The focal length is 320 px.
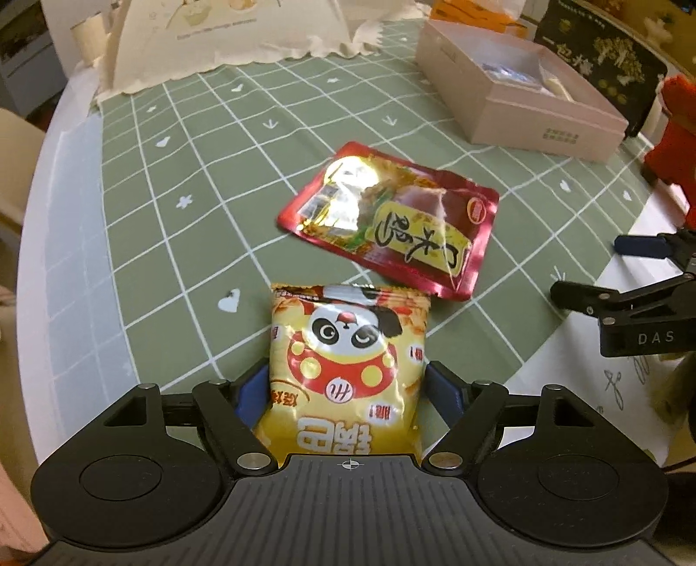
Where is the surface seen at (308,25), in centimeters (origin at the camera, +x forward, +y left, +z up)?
(33.3, 5.6, 35.7)

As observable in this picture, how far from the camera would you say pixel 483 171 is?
0.244m

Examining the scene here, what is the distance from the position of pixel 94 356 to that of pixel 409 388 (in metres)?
0.192

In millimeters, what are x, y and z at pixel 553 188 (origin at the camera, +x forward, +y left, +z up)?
(242, -184, 89)

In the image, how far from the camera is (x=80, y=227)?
0.208 m

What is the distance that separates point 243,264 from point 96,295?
0.116 m

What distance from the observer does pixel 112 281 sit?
185 millimetres

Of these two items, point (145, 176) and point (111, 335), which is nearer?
point (111, 335)

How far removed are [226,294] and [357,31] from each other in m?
0.420

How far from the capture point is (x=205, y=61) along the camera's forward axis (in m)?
0.334

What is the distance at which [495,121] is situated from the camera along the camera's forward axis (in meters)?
0.239

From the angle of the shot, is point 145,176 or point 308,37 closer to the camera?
point 145,176

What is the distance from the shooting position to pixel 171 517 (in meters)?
0.040

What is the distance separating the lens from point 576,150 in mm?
263

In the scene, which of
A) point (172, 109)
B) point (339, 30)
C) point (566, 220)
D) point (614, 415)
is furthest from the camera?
point (339, 30)

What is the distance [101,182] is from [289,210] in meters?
0.207

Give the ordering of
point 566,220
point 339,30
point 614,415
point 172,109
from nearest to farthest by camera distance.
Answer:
point 614,415 < point 566,220 < point 172,109 < point 339,30

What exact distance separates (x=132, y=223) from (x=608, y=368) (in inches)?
14.21

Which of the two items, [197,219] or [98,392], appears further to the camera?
[197,219]

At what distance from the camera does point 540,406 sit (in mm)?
76

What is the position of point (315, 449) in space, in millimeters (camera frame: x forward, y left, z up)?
(121, 14, -66)

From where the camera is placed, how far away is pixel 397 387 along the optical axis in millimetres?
132

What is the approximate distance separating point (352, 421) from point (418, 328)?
5.2 centimetres
